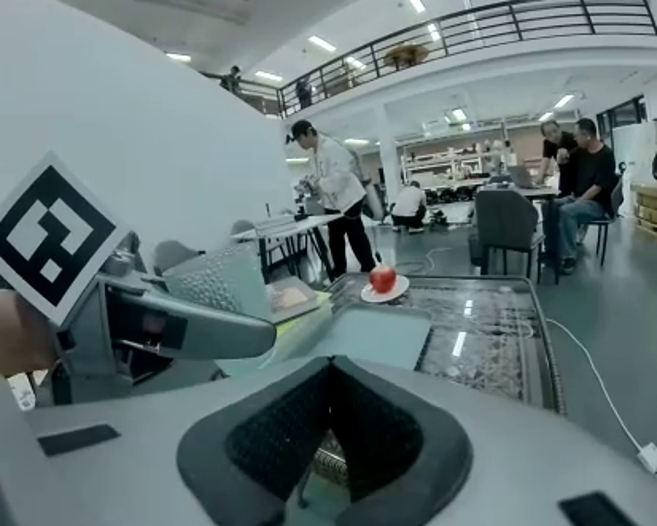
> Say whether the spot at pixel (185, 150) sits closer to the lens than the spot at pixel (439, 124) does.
yep
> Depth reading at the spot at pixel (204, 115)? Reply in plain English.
From the lens, the spot at pixel (204, 115) is about 2.16 m away.
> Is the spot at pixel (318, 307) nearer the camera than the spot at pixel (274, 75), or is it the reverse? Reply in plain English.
Of the spot at pixel (318, 307) and the spot at pixel (274, 75), the one in front from the camera's view is the spot at pixel (318, 307).
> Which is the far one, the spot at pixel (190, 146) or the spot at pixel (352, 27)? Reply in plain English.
Out of the spot at pixel (190, 146) and the spot at pixel (352, 27), the one further from the camera is the spot at pixel (352, 27).
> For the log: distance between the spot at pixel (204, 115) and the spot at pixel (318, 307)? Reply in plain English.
The Euclidean distance from the spot at pixel (204, 115) to the spot at pixel (318, 307) measures 2.70 m.
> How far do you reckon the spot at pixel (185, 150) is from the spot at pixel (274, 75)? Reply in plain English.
The spot at pixel (185, 150) and the spot at pixel (274, 75) sit about 3.74 m from each other.
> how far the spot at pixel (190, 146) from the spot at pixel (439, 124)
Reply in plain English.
From the spot at pixel (190, 146) to the spot at pixel (439, 124) it is 3.89 m.
